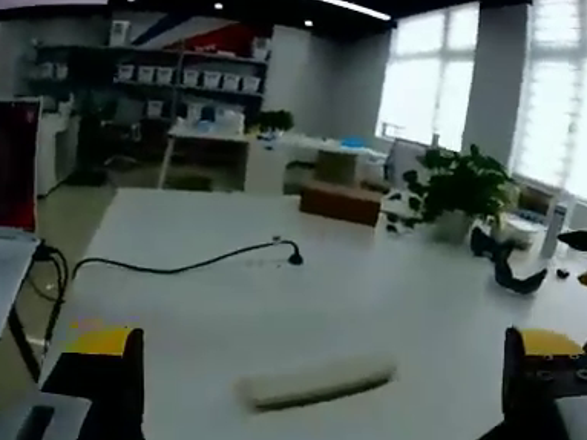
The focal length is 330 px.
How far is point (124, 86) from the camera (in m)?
4.732
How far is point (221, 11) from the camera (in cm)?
546.1
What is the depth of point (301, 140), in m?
4.117
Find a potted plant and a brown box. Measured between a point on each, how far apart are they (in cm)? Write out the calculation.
Potted plant: at (465, 187), depth: about 111.4 cm
Brown box: at (325, 200), depth: about 121.5 cm
Offset across the image: about 51.0 cm
Depth offset = 121.5 - 111.4 = 10.1 cm
Straight-line distance = sqrt(offset across the image^2 + depth offset^2) = sqrt(51.0^2 + 10.1^2) = 52.0 cm
